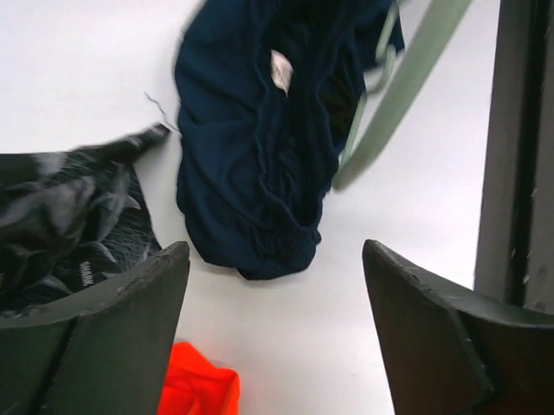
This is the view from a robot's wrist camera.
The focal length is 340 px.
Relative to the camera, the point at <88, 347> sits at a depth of 7.0 cm.
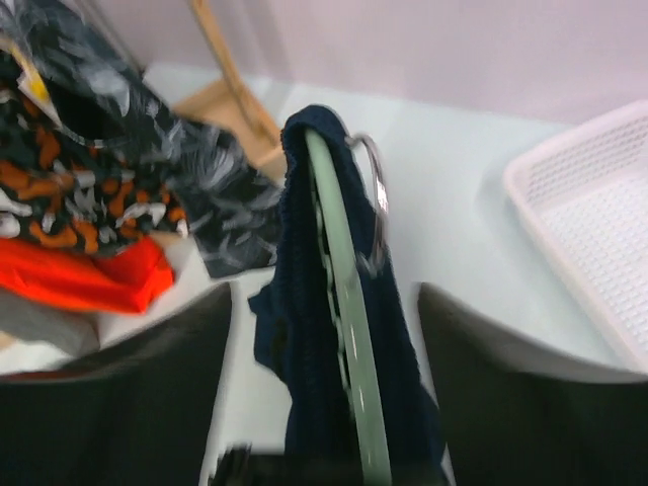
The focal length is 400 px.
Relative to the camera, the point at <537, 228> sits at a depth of 43.0 cm.
